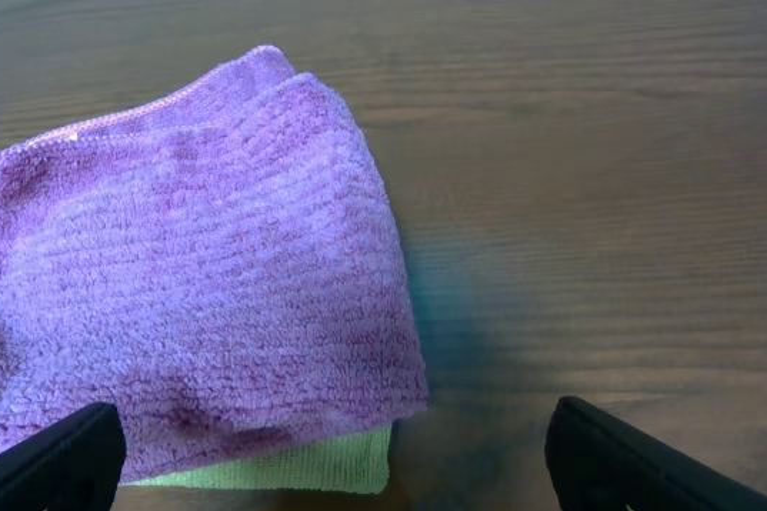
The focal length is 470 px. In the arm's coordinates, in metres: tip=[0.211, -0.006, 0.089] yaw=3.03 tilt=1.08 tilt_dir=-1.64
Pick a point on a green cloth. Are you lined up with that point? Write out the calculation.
Green cloth: pixel (296, 464)
Spot straight below the gripper: (340, 486)
Gap right in the picture: about -0.015 m
Gap up in the picture: about 0.006 m
Picture right, in the arm's axes = (cos(yaw), sin(yaw)) = (cos(3.03), sin(3.03)) = (-0.994, 0.111)
Picture up, in the arm's axes = (-sin(yaw), cos(yaw)) = (-0.111, -0.994)
Move = gap right * picture right + gap up * picture up = -0.015 * (-0.994, 0.111) + 0.006 * (-0.111, -0.994) = (0.014, -0.008) m
New position = tip + move = (0.211, -0.006) + (0.014, -0.008) = (0.225, -0.014) m
Distance to move = sqrt(0.014^2 + (-0.008)^2) = 0.016 m
Lined up (within 0.02 m)? 0.016 < 0.02, so yes
